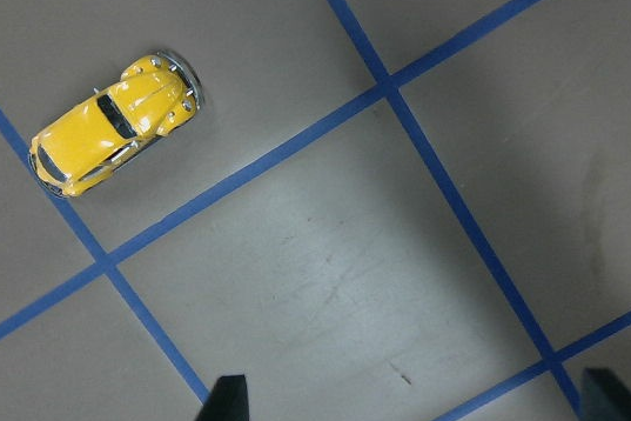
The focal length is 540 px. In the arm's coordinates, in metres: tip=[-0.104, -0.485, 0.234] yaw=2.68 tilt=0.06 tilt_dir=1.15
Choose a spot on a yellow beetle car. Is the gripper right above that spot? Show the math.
Yellow beetle car: at (80, 148)
Spot straight below the gripper: (386, 216)
Gap right in the picture ≈ -0.192 m
Gap up in the picture ≈ 0.058 m
Picture right, in the arm's axes = (cos(yaw), sin(yaw)) = (cos(2.68), sin(2.68)) = (-0.895, 0.445)
Picture up, in the arm's axes = (-sin(yaw), cos(yaw)) = (-0.445, -0.895)
Move = gap right × picture right + gap up × picture up = -0.192 × (-0.895, 0.445) + 0.058 × (-0.445, -0.895) = (0.146, -0.137) m
Target = tip + move = (-0.104, -0.485) + (0.146, -0.137) = (0.042, -0.622) m
Distance to move = √(0.146² + (-0.137)²) = 0.200 m
Lined up (within 0.02 m)? 0.200 ≥ 0.02, so no
